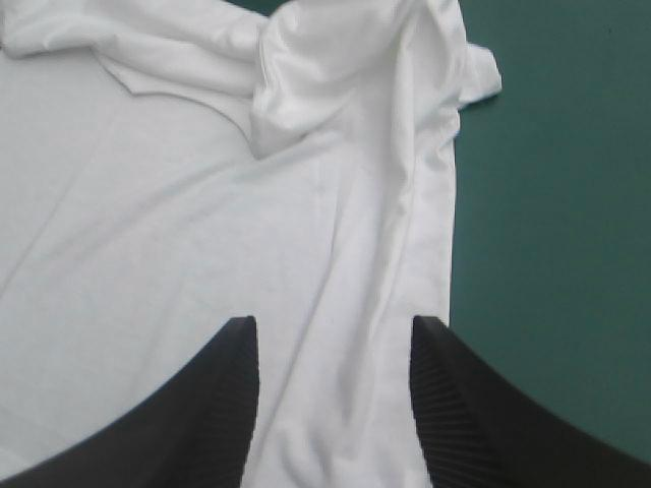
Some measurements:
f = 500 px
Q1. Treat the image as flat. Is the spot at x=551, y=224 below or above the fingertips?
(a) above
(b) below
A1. a

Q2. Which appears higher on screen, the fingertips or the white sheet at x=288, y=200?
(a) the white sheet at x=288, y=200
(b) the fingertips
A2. a

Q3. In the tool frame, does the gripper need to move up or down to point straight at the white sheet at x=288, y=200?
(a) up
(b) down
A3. b

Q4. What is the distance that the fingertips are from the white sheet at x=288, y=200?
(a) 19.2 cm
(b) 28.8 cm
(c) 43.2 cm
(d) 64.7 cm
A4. b

